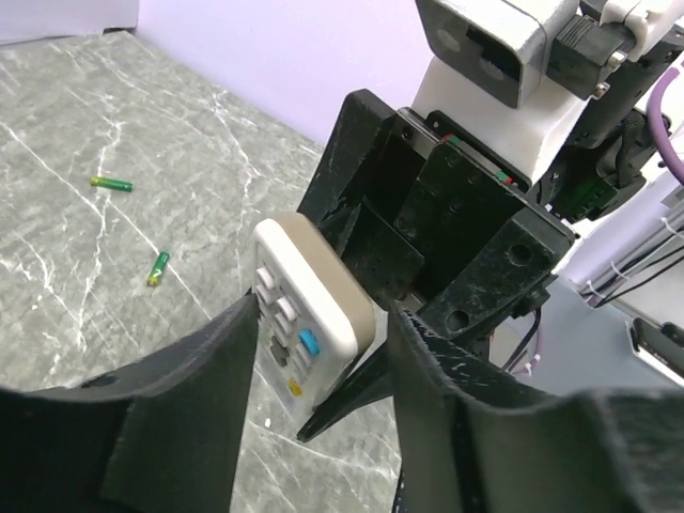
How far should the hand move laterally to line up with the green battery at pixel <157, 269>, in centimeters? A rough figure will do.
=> Roughly 18 centimeters to the left.
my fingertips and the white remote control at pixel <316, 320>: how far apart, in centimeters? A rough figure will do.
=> About 4 centimeters.
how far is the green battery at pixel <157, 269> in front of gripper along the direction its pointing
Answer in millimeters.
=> 181 millimeters along the approach axis.
